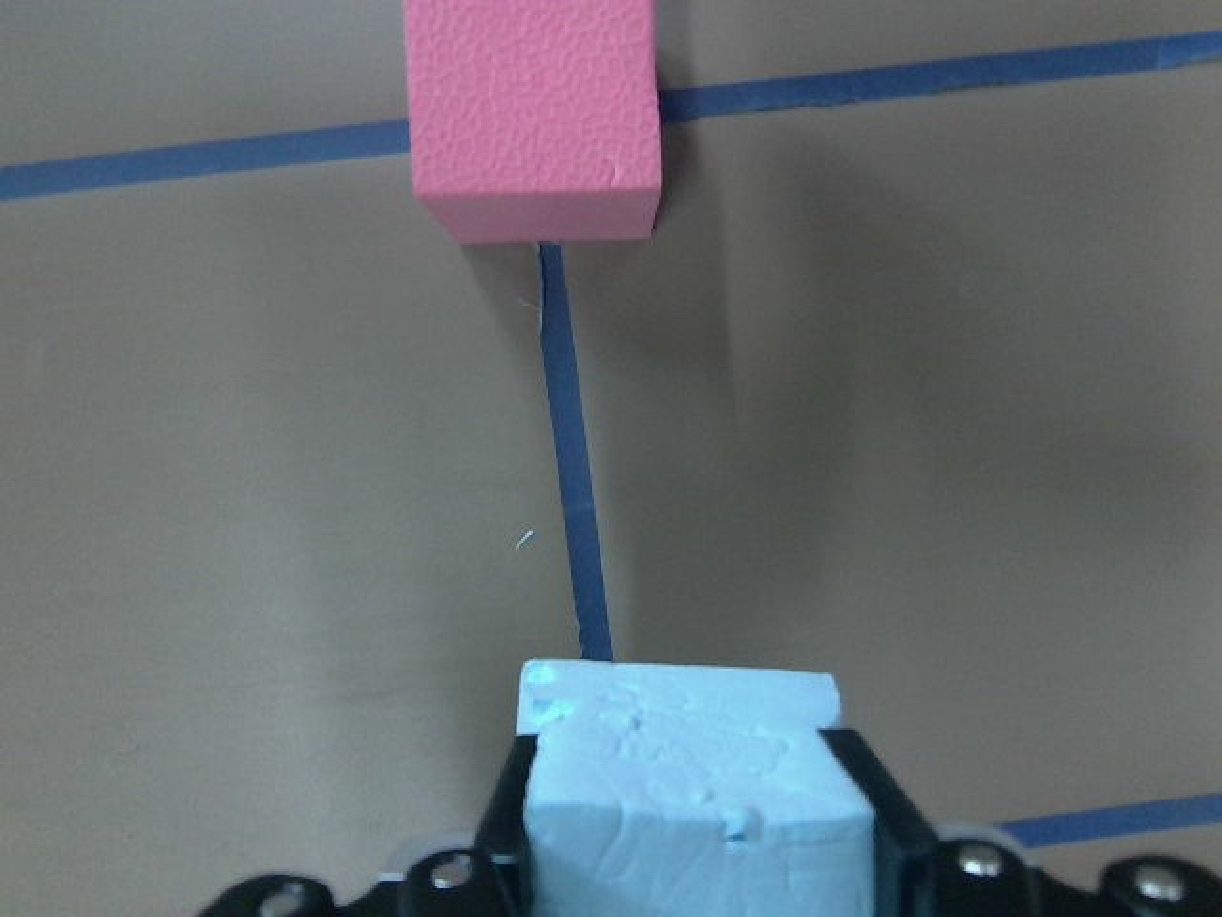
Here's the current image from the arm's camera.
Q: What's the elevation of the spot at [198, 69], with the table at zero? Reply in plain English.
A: Its height is 0 millimetres.
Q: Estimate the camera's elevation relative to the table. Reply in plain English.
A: The camera is at 282 millimetres.
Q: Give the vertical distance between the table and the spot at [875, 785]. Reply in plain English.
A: Its height is 158 millimetres.
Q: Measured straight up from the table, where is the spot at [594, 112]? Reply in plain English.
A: It's 42 millimetres up.
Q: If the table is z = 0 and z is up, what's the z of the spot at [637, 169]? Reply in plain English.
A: Its height is 42 millimetres.
